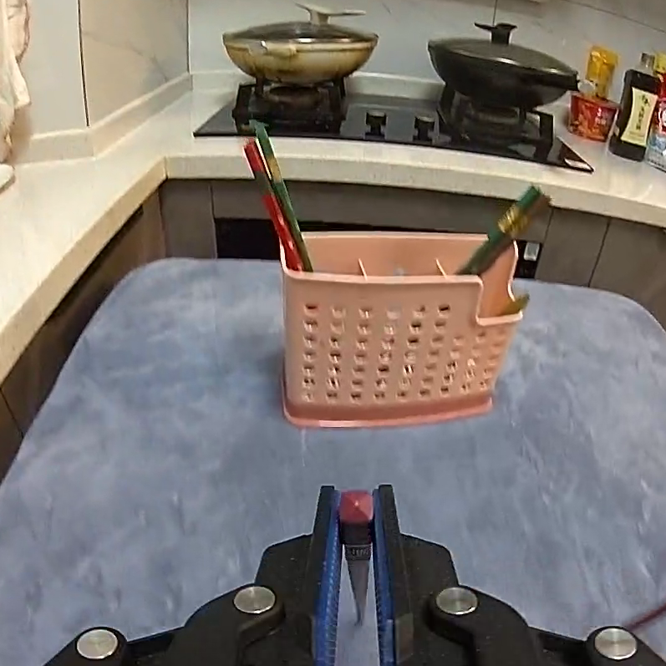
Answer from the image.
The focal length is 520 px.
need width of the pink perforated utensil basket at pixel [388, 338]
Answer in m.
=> 0.181m
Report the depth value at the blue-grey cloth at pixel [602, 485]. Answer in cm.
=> 39.7cm
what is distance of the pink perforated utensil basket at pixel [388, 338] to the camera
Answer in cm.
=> 37.4cm
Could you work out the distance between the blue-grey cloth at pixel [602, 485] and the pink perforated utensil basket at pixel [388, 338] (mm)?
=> 225mm
